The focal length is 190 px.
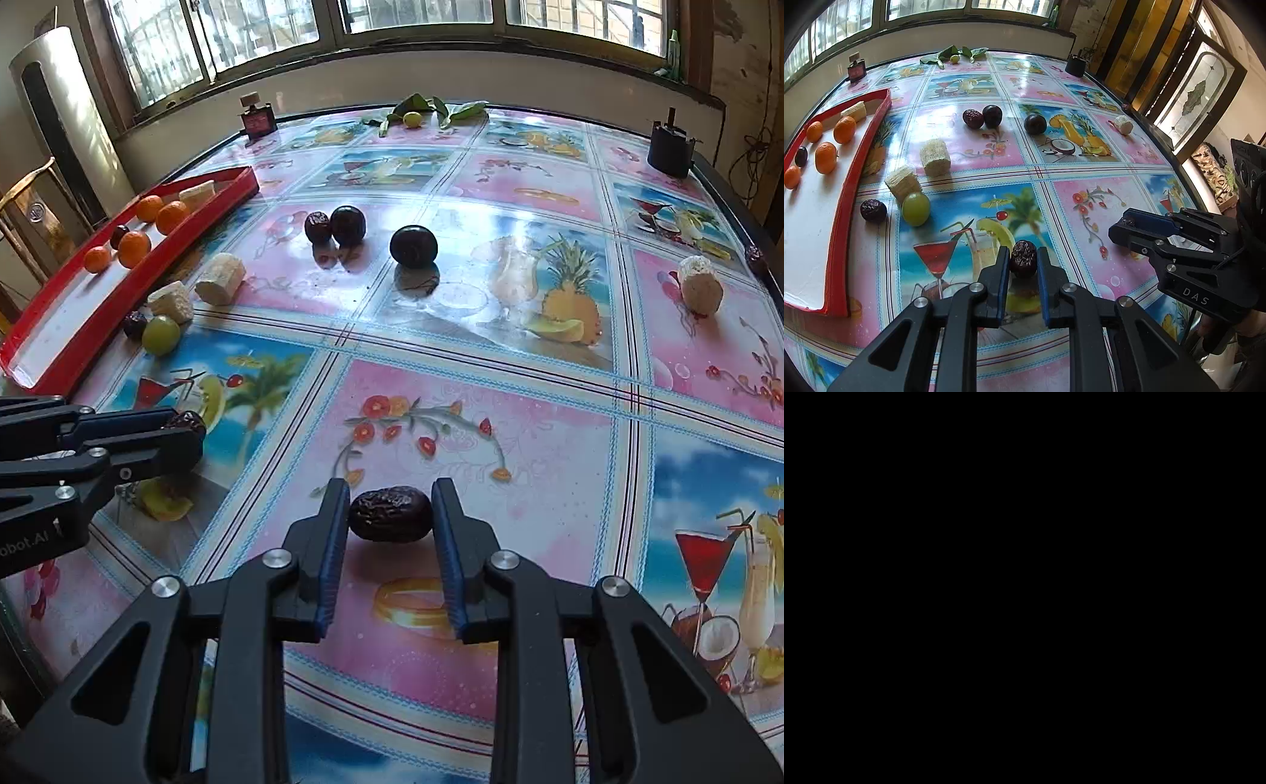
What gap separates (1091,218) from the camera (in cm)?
16.8

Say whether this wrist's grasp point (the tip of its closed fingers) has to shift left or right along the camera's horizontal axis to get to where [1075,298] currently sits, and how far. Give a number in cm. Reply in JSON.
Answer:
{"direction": "right", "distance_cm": 2.3}

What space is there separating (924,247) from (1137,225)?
18.7 centimetres

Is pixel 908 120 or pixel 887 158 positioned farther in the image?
pixel 908 120

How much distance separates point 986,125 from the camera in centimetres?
21.0

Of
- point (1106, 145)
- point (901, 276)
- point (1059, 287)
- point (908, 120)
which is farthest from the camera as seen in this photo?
point (1106, 145)

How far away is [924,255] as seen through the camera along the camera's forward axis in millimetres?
120

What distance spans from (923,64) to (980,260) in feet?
1.615

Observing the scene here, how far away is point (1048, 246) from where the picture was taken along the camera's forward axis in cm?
14.5

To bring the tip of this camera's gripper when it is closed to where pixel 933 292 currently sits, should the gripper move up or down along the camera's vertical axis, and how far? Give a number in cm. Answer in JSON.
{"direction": "down", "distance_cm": 2.6}

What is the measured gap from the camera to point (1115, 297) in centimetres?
12.4

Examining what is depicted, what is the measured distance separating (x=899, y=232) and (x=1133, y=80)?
1.554 m

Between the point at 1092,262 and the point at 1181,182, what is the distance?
28.7cm

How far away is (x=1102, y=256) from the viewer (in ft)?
0.482

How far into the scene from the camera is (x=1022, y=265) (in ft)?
0.365

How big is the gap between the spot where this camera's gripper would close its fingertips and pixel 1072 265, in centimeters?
4.2

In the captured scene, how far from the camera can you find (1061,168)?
0.639 ft

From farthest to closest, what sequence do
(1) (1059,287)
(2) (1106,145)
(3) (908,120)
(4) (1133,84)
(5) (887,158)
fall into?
(4) (1133,84), (2) (1106,145), (3) (908,120), (5) (887,158), (1) (1059,287)

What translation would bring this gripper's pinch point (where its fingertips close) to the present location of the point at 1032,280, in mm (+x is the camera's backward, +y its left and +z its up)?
(6, -7, -20)

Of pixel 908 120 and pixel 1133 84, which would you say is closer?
pixel 908 120

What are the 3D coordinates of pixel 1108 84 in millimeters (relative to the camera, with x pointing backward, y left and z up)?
(-1082, -643, 900)

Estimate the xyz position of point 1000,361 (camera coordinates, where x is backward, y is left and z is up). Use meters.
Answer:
(-0.086, 0.015, -0.100)

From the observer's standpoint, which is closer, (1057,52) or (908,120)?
(908,120)

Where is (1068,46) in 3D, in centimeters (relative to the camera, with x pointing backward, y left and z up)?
(-97.9, -33.5, 116.6)

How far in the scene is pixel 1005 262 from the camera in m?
0.102

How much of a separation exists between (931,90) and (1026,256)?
0.993 ft

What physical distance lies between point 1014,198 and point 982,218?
34 mm
